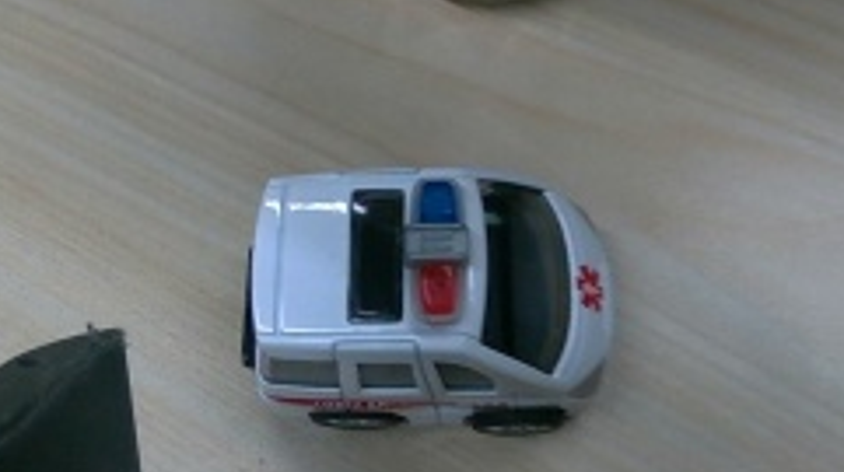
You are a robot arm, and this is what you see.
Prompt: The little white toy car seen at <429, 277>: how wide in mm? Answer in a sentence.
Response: To grasp the little white toy car seen at <429, 277>, the gripper must open about 57 mm.

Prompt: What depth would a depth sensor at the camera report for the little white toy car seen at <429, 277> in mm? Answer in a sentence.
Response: The distance between the lens and the little white toy car seen at <429, 277> is 108 mm.

